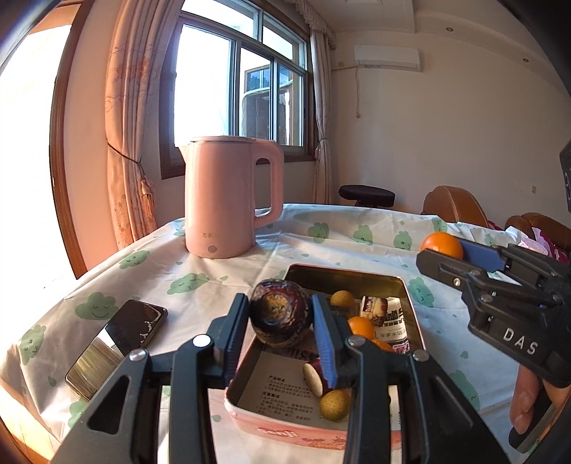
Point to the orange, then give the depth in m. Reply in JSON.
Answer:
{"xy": [443, 243], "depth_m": 0.119}

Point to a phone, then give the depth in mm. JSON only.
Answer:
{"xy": [137, 323], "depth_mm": 208}

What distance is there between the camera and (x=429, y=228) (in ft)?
1.376

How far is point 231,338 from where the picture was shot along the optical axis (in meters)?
0.081

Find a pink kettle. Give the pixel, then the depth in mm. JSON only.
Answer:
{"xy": [228, 196], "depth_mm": 355}

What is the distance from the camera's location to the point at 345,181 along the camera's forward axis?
8.255 feet

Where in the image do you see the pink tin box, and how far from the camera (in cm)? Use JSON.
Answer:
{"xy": [410, 307], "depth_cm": 19.4}

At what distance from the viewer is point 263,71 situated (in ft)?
4.766

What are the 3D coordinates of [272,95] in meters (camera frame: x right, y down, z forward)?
(-0.060, -1.298, 1.585)

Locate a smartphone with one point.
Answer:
[91,371]

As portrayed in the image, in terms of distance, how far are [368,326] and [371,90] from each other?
9.005ft

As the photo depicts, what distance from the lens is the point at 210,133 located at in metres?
1.218

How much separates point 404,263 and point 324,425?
1.079ft

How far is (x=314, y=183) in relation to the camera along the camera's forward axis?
2375 mm

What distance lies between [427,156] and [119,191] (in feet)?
8.897

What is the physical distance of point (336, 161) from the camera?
8.084ft

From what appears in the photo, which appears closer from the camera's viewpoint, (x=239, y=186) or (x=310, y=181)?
(x=239, y=186)

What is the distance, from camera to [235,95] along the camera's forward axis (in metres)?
1.229

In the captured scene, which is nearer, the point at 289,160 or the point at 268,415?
the point at 268,415

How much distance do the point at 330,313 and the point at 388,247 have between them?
0.366 metres

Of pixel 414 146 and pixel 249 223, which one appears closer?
pixel 249 223

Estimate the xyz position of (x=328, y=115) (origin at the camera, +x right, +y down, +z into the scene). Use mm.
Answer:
(536, -1419, 2054)
